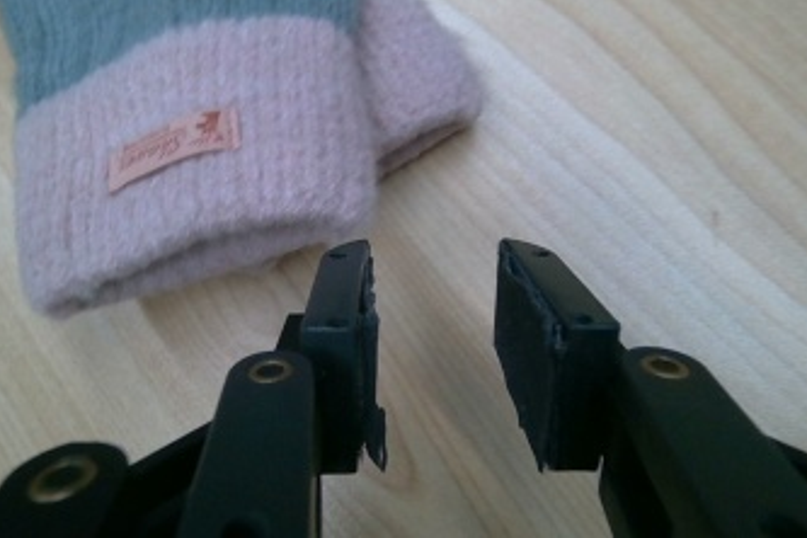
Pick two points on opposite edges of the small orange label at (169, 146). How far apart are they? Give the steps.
Actual size ≈ 2.9 cm
Edge pixels: (107, 169), (237, 122)
Apparent size = sqrt((237 - 107)^2 + (169 - 122)^2) = 138 px
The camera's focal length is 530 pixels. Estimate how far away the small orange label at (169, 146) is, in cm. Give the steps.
Distance from the camera = focal length * actual size / apparent size = 530 * 2.9 / 138 = 11.1 cm
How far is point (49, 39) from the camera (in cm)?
14.1
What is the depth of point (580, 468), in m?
0.077
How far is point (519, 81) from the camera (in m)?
0.145
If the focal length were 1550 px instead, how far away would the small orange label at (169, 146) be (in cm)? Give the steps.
Distance from the camera = focal length * actual size / apparent size = 1550 * 2.9 / 138 = 32.6 cm
